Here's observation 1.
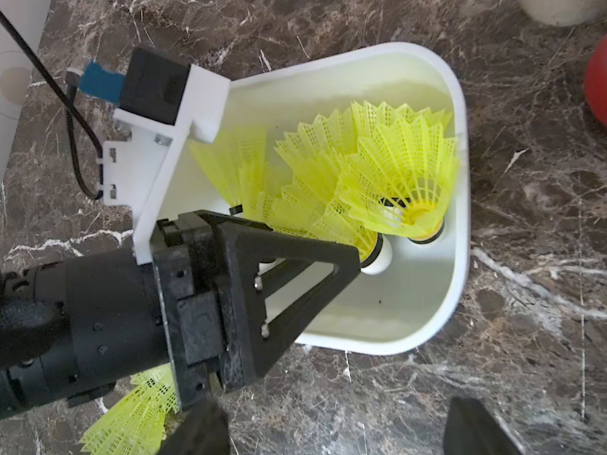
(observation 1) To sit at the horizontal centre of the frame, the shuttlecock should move left.
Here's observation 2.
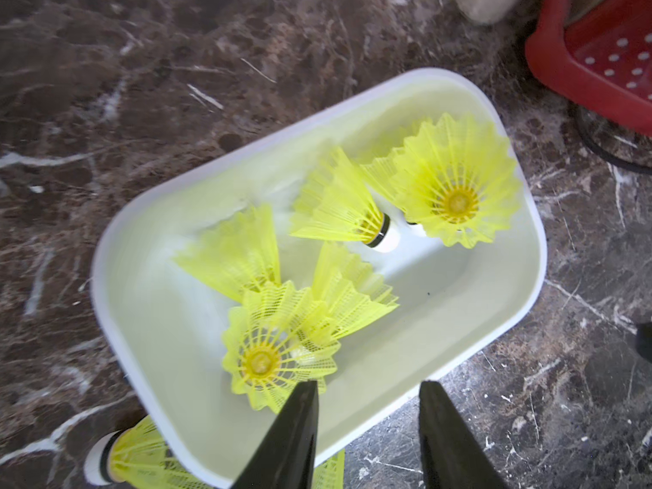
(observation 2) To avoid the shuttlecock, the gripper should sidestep left.
